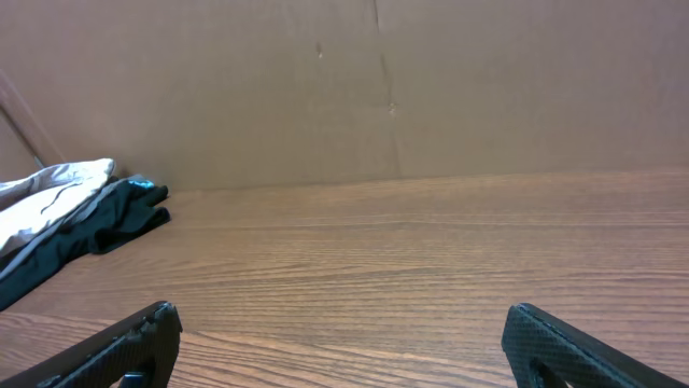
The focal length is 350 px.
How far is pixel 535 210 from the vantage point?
46.6cm

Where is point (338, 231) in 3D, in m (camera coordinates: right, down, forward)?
(-0.004, 0.057, 0.515)

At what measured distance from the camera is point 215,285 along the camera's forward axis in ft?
1.467

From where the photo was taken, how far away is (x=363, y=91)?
579 mm

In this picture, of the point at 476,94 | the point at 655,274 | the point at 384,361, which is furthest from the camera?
the point at 476,94

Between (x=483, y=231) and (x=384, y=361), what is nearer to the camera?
(x=384, y=361)

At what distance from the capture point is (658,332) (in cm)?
27.8

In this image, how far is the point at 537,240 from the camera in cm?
40.9

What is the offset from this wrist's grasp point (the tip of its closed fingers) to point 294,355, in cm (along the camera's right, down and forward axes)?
(-4.4, 11.7, 23.0)

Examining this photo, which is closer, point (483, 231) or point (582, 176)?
point (483, 231)

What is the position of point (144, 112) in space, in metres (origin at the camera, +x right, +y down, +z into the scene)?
(-0.407, -0.165, 0.717)

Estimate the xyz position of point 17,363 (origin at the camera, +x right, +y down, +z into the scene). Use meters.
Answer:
(-0.356, 0.188, 0.382)

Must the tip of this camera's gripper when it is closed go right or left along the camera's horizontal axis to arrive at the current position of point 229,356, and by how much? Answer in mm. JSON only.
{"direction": "left", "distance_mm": 108}

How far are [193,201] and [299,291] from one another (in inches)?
17.03

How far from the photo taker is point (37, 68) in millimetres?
733

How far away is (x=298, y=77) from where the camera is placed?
59.5 centimetres

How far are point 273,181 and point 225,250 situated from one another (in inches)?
8.92

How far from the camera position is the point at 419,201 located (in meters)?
0.552

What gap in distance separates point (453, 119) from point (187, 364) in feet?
1.615

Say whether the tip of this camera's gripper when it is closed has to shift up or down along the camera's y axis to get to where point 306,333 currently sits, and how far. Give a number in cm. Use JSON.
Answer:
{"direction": "down", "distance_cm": 10.5}

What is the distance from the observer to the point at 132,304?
441 millimetres

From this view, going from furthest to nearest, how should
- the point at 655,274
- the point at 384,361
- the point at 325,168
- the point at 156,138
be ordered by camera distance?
the point at 156,138 > the point at 325,168 > the point at 655,274 > the point at 384,361

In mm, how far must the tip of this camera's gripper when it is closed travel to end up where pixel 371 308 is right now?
280

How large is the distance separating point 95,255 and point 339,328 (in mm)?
477

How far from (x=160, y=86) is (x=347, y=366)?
62.7 cm

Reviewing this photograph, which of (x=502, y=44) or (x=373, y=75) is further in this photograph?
(x=373, y=75)

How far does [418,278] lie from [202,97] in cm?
52.3
